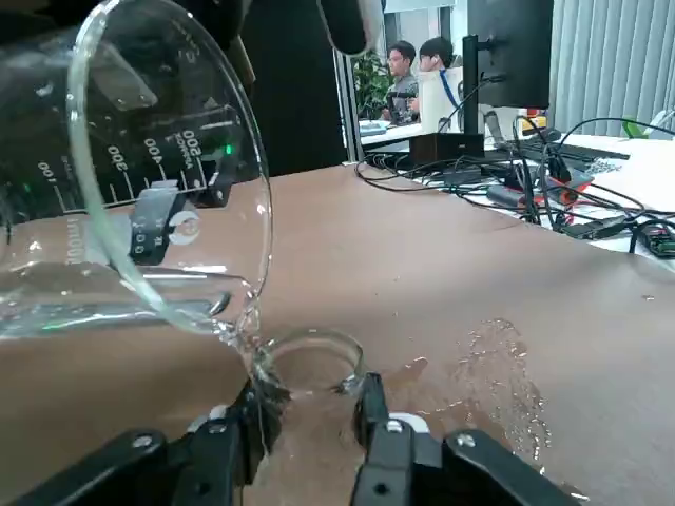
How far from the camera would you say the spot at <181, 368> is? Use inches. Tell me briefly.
The spot at <181, 368> appears at a camera distance of 15.4 inches.
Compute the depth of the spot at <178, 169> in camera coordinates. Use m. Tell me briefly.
In camera coordinates, the spot at <178, 169> has a depth of 0.245 meters.
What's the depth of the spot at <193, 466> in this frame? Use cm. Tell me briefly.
In this image, the depth of the spot at <193, 466> is roughly 9.1 centimeters.
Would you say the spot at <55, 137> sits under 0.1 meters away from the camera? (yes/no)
No
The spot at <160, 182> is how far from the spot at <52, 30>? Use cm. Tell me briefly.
The Euclidean distance from the spot at <52, 30> to the spot at <160, 182> measures 8.7 centimeters.
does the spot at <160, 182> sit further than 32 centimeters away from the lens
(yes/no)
No
